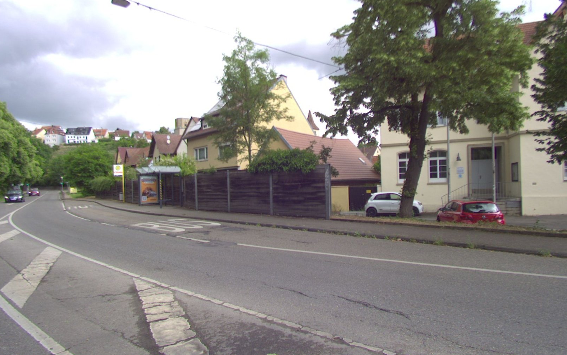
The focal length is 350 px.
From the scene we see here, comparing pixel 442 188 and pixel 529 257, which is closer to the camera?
pixel 529 257

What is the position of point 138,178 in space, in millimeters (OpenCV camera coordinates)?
(-12442, 112, 29529)

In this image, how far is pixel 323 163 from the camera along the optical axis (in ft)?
52.7

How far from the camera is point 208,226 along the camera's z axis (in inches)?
526

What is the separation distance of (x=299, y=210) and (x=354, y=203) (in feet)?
42.0

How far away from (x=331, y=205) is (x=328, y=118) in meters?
4.00

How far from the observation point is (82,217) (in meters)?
20.4

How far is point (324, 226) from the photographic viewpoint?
38.1 feet

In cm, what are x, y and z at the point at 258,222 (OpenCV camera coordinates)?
(-96, 167, 1323)

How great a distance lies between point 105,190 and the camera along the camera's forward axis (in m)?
39.6

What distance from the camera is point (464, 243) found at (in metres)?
8.26

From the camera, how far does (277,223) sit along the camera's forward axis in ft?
42.2

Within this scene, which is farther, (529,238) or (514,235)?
(514,235)

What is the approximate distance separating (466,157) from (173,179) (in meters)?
19.9

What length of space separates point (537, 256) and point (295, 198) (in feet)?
28.3

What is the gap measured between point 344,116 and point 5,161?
53.3 metres

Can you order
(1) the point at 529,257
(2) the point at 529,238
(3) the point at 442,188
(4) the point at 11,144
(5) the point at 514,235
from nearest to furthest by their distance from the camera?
(1) the point at 529,257 < (2) the point at 529,238 < (5) the point at 514,235 < (3) the point at 442,188 < (4) the point at 11,144

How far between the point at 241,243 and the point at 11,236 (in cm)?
822

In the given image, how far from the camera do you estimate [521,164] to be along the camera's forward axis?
20259mm

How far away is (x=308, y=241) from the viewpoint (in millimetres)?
9602

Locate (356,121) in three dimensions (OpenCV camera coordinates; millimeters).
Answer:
(3108, -2344, 15288)

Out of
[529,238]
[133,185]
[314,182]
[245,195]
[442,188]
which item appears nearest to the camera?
[529,238]

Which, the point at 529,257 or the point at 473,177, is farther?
the point at 473,177
